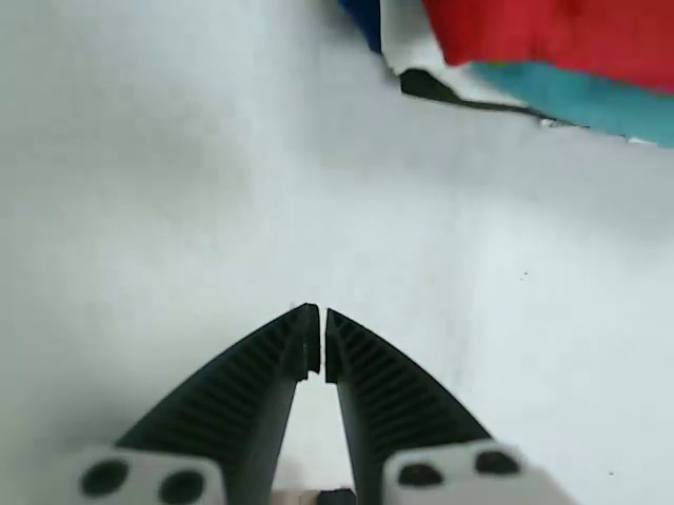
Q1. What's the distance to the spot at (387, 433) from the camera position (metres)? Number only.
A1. 0.086

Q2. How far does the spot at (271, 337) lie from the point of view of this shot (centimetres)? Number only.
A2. 11.7

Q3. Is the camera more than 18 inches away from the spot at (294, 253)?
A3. No.

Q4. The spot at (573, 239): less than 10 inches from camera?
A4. Yes.

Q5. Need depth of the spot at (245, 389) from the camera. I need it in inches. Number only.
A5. 3.9

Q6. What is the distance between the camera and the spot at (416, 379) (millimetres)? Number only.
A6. 101

